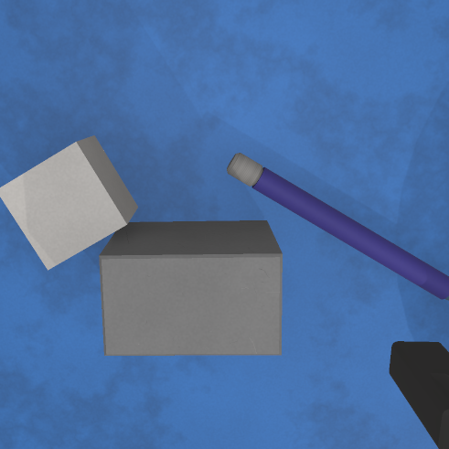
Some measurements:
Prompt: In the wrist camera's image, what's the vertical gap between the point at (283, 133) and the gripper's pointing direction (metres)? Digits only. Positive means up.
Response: 0.031

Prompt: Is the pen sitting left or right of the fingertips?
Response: right

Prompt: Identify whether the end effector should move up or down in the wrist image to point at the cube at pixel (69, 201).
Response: up

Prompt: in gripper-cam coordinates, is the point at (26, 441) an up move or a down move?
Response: down

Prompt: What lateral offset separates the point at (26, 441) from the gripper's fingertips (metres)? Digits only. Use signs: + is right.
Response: -0.048

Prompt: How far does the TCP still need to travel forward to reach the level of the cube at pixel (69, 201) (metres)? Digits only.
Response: 0.064

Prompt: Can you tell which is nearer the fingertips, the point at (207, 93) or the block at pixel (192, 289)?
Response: block at pixel (192, 289)

